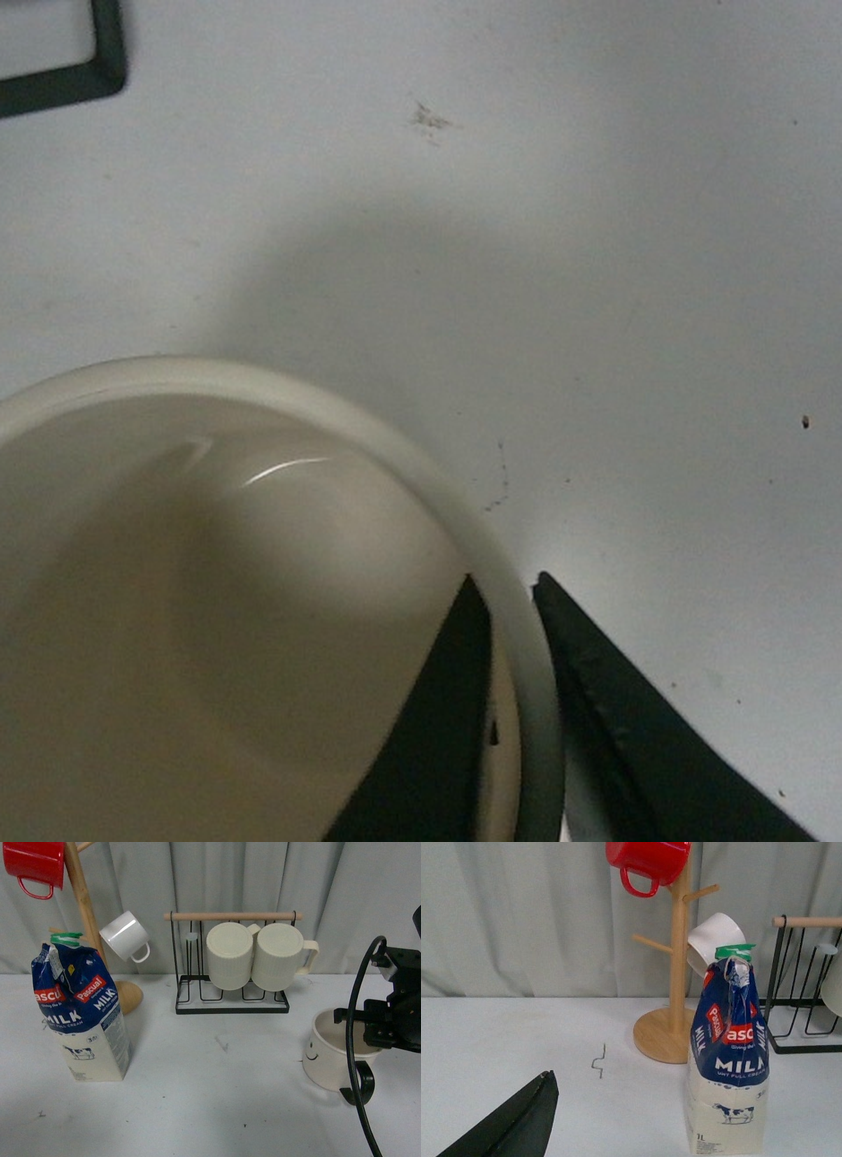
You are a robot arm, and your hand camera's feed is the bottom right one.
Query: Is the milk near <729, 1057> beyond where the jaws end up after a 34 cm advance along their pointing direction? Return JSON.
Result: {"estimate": false}
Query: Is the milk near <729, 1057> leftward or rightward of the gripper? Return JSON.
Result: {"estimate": "right"}
